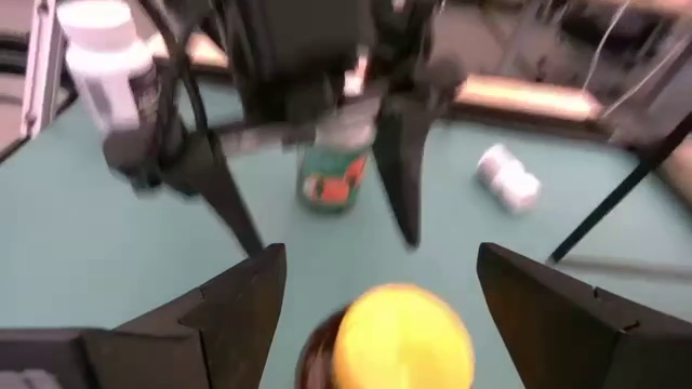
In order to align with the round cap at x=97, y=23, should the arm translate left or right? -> left
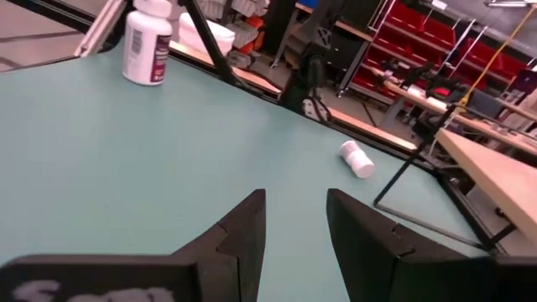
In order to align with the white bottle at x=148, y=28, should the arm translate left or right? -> left
